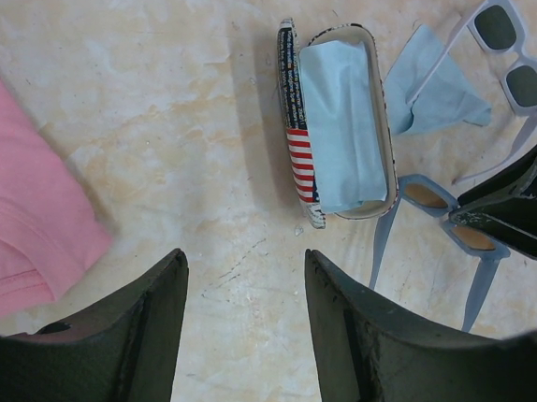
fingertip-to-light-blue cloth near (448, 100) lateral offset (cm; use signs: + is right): +21.1
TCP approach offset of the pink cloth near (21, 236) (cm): 4.5
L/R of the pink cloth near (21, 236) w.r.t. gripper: left
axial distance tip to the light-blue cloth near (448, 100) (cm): 25.5
